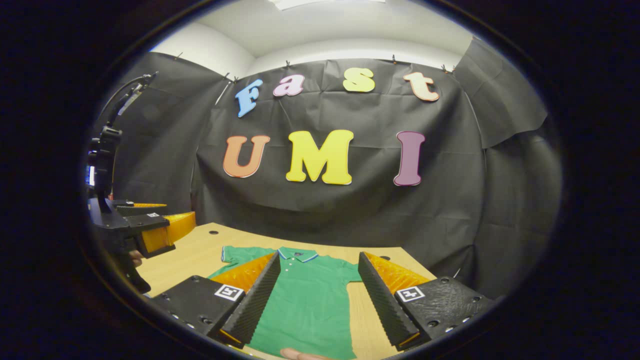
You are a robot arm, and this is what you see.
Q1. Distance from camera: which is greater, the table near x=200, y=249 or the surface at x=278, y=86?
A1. The surface at x=278, y=86 is the farther one.

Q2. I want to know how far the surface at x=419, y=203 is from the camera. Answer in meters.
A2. 0.69 metres from the camera.

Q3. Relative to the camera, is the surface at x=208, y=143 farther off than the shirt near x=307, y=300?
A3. Yep.

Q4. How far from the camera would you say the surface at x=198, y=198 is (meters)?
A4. Roughly 0.87 metres.

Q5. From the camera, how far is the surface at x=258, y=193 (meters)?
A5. 0.84 metres, roughly.

